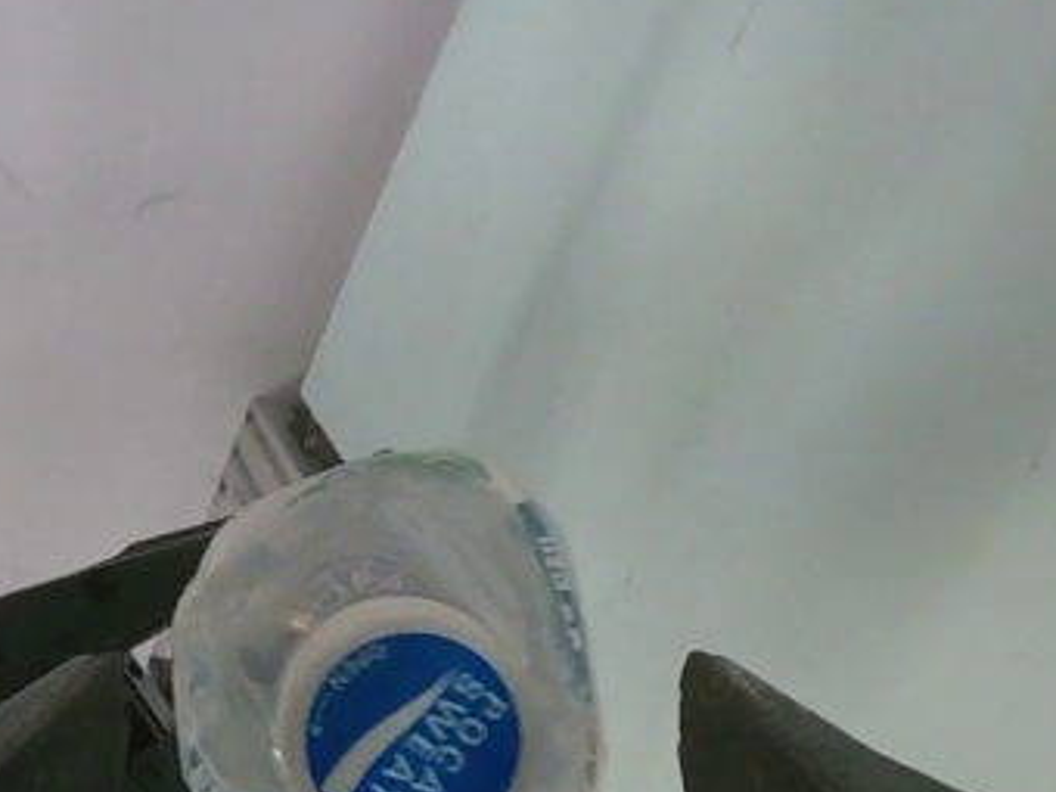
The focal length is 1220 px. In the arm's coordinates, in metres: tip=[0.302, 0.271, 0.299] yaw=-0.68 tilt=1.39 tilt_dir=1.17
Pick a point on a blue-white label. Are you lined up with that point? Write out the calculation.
Blue-white label: at (414, 728)
Where the gripper would land, going straight down: (418, 675)
Gap right in the image ≈ -0.003 m
Gap up in the image ≈ -0.006 m
Image right, in the arm's axes = (cos(yaw), sin(yaw)) = (cos(-0.68), sin(-0.68)) = (0.778, -0.629)
Image up, in the arm's axes = (-sin(yaw), cos(yaw)) = (0.629, 0.778)
Move = gap right · image right + gap up · image up = -0.003 · (0.778, -0.629) + (-0.006) · (0.629, 0.778) = (-0.006, -0.003) m
Goal = tip + move = (0.302, 0.271) + (-0.006, -0.003) = (0.296, 0.268) m
Length of the move = √((-0.006)² + (-0.003)²) = 0.007 m
Lined up (within 0.02 m)? 0.007 < 0.02, so yes
